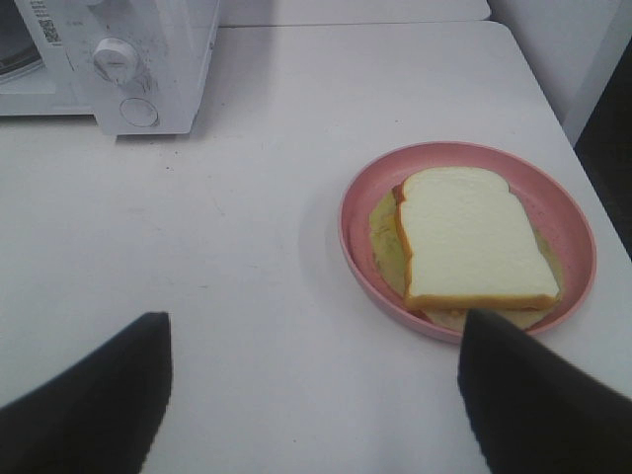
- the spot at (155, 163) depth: 51.8 centimetres
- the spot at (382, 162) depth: 47.6 centimetres
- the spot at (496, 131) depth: 54.3 centimetres
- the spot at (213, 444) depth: 33.7 centimetres
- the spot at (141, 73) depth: 46.3 centimetres
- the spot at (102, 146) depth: 53.7 centimetres
